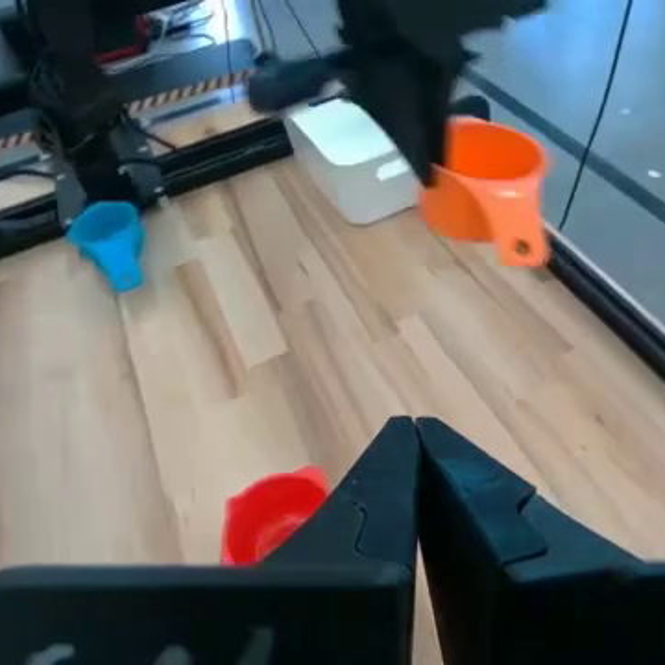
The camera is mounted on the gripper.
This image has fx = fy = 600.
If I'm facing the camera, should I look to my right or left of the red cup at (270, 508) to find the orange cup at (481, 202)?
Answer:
Left
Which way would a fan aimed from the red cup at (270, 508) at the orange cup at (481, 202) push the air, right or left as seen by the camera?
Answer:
Right
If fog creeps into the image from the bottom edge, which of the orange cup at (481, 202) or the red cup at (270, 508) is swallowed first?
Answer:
The red cup
